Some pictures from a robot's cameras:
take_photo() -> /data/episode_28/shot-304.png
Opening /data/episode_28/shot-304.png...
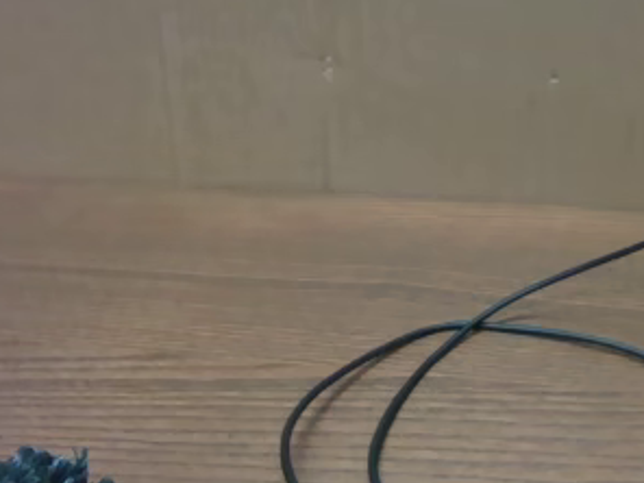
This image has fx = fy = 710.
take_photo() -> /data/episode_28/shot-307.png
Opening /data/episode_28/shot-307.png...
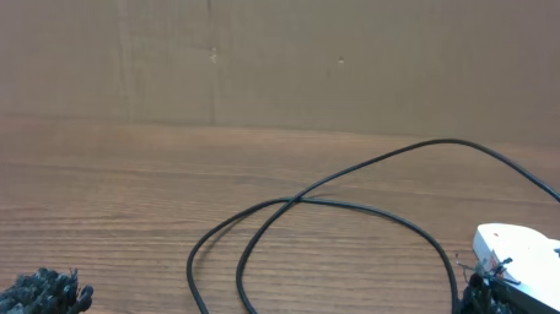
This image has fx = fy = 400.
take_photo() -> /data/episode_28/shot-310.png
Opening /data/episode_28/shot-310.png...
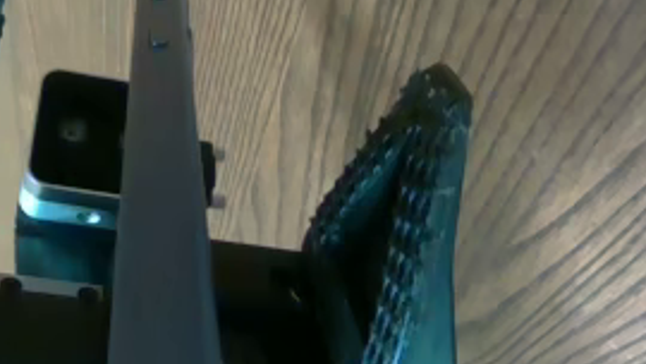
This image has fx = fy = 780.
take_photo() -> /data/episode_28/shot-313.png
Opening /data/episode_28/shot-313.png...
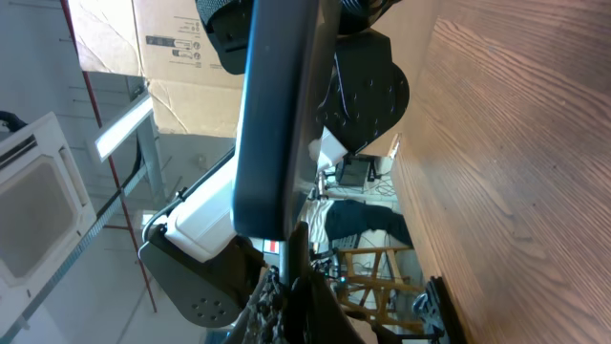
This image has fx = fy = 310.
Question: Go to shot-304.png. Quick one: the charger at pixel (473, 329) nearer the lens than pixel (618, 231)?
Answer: yes

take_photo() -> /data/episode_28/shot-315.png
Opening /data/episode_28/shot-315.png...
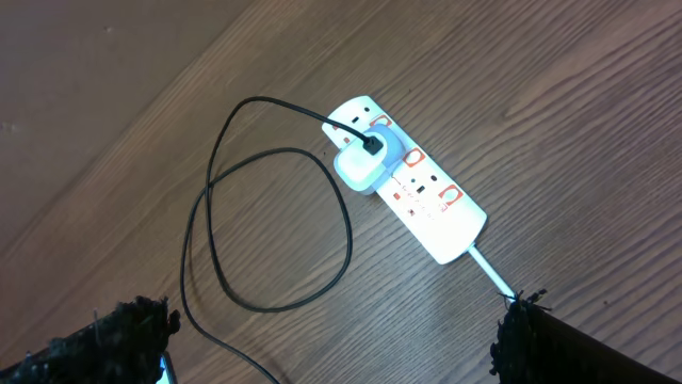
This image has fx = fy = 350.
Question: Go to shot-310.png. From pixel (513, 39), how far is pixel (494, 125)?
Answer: ~0.036 meters

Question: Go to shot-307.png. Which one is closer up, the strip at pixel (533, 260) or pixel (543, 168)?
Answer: The strip at pixel (533, 260) is nearer.

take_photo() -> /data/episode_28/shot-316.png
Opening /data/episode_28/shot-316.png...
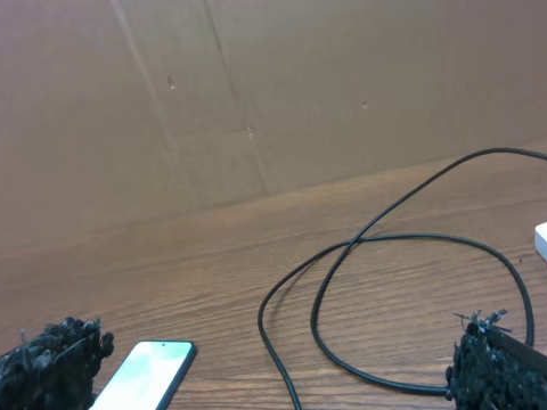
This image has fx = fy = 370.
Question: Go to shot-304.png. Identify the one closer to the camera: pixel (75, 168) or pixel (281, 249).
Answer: Pixel (281, 249) is closer to the camera.

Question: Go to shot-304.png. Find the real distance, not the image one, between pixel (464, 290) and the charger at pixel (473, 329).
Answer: About 0.049 meters, straight-line.

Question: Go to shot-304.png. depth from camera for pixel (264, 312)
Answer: I'd say 0.486 meters.

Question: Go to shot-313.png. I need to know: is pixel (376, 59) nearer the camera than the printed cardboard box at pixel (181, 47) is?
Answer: yes

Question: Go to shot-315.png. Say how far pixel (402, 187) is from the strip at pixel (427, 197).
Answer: 0.028 meters

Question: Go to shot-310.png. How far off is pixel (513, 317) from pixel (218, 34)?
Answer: Close to 0.184 meters.

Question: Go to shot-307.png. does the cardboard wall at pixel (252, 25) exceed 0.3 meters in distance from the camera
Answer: yes

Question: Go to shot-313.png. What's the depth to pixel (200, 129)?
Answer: About 0.828 meters from the camera.

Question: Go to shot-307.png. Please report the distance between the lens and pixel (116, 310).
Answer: 0.316 meters.

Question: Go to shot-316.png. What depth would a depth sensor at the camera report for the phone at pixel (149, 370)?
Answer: 0.353 meters from the camera.

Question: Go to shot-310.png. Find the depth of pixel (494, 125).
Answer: 0.292 meters, roughly.

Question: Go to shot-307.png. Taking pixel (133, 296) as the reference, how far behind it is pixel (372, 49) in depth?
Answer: About 0.245 meters.

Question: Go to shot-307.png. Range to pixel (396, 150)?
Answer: 0.582 meters.

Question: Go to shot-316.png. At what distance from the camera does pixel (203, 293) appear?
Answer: It's roughly 0.453 meters from the lens.

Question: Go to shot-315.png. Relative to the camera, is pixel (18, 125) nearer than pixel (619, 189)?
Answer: no

